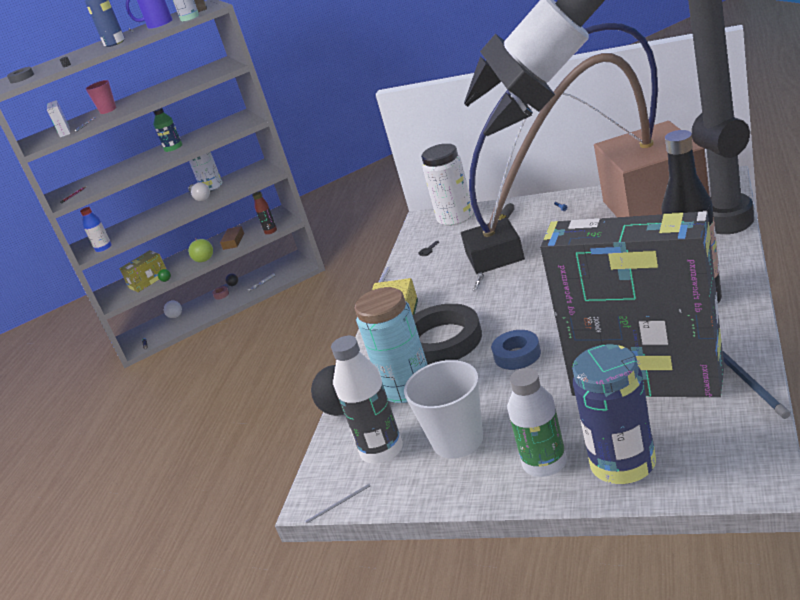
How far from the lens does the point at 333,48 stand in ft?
11.609

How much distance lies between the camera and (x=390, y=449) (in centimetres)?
112.1

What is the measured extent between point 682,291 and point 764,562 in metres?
0.939

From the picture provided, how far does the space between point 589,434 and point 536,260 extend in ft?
1.608

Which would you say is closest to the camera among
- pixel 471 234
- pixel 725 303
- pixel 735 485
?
pixel 735 485

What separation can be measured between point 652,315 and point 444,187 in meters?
0.583

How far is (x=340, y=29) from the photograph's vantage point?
3.524 m

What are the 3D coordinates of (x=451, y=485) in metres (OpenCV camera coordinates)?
(0.057, 0.206, 1.061)

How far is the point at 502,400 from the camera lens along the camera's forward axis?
45.82 inches

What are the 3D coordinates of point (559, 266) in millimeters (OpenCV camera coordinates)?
(174, -36, 1038)

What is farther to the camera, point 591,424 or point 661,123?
point 661,123

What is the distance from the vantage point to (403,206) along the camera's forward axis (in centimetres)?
337.4

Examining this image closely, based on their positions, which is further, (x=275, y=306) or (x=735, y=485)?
(x=275, y=306)

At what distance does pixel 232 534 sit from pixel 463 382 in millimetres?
1221

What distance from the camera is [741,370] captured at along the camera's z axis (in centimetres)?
108.1

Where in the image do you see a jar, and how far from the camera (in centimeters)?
[614,414], 93.9 centimeters

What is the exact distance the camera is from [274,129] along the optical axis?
2.866 meters

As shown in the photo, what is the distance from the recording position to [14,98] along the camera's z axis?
10.171 ft
